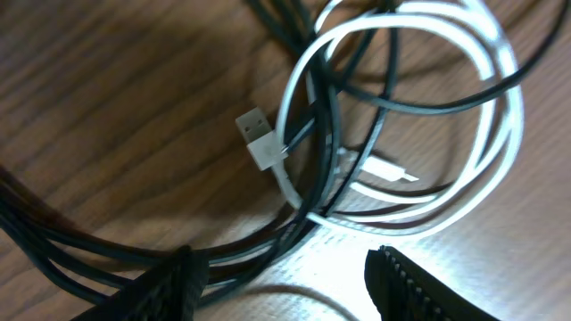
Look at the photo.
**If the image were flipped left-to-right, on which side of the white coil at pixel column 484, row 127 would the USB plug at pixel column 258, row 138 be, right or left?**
right

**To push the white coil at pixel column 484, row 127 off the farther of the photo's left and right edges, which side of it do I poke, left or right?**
right

